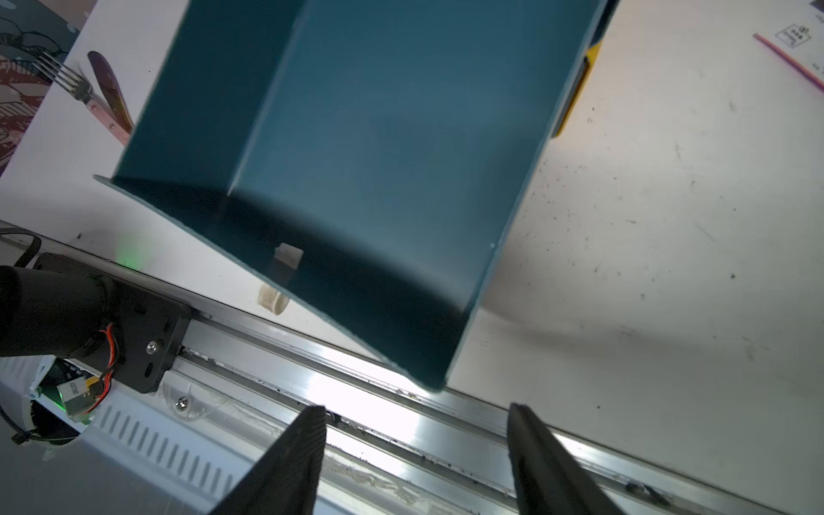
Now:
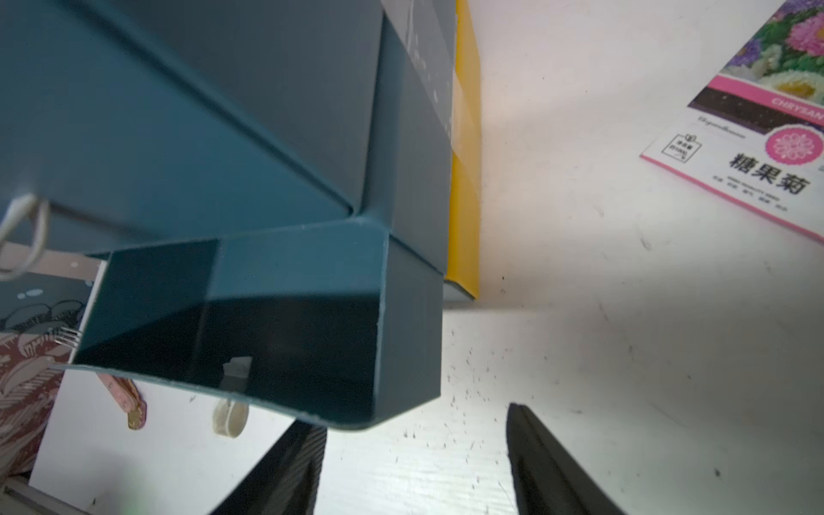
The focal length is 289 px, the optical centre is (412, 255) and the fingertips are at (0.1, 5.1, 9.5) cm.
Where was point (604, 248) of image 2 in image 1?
[695, 104]
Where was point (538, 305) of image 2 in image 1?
[621, 137]
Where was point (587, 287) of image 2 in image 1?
[670, 131]
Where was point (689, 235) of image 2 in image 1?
[773, 108]
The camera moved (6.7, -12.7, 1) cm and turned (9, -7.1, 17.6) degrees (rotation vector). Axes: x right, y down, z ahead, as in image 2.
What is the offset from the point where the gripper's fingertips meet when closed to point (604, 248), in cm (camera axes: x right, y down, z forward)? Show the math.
Same point in image 1: (695, 104)
Lens distortion: small
Corrected for the turn = (695, 104) rotated by (-9, 7.1, -17.6) degrees = (684, 59)
Shift in y = 59 - 248 = -189 px
Pixels from centre = 59 - 255 = -196 px
Depth = (focal length * move down - pixels from centre * move ahead) / shift = (289 * (-12.7) - (-196) * 1) / (-189) = (-3670.3 - (-196)) / (-189) = -3474.3 / (-189) = 18.4 cm
Right of the camera = (x - centre x) * depth / focal length = (604 - 412) * 18.4 / 289 = 12.2 cm
Down from the camera = (y - centre y) * depth / focal length = (248 - 255) * 18.4 / 289 = -0.4 cm
From the fingertips = (right, down, depth) - fingertips = (12.2, -0.4, 18.4) - (0.1, 5.1, 9.5) = (12.1, -5.5, 8.9) cm
Between the fingers? no
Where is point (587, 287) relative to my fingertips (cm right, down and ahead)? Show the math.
Same point in image 1: (670, 131)
Lens distortion: small
Corrected for the turn = (670, 131) rotated by (-9, 7.1, -17.6) degrees = (670, 92)
Shift in y = 92 - 287 = -195 px
Pixels from centre = 92 - 255 = -163 px
Depth = (focal length * move down - pixels from centre * move ahead) / shift = (289 * (-12.7) - (-163) * 1) / (-195) = (-3670.3 - (-163)) / (-195) = -3507.3 / (-195) = 18.0 cm
Right of the camera: about 10.9 cm
Down from the camera: about 1.8 cm
From the fingertips = (right, down, depth) - fingertips = (10.9, 1.8, 18.0) - (0.1, 5.1, 9.5) = (10.8, -3.3, 8.5) cm
Between the fingers? no
